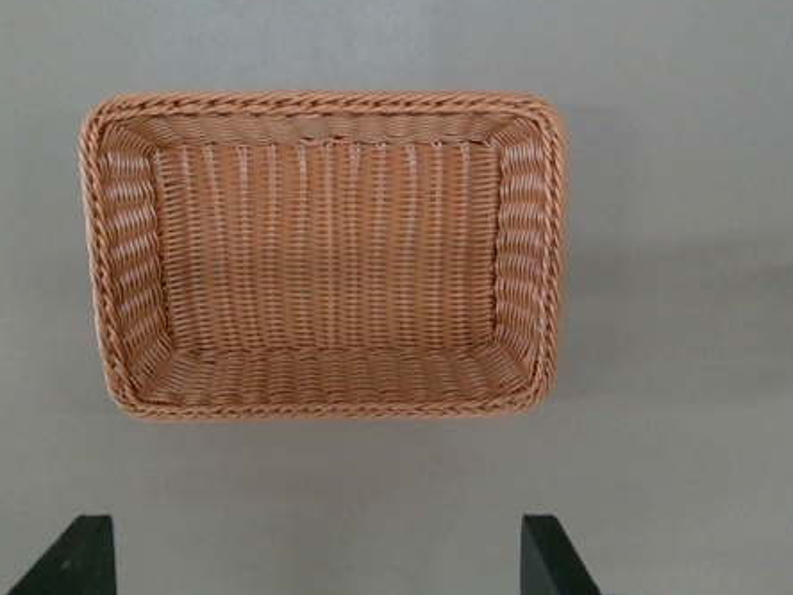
**What is the depth gap between the gripper fingertips and the brown basket at (324, 108), along the approach direction only? Report lengths in cm. Spell it out.**
thirty-four centimetres

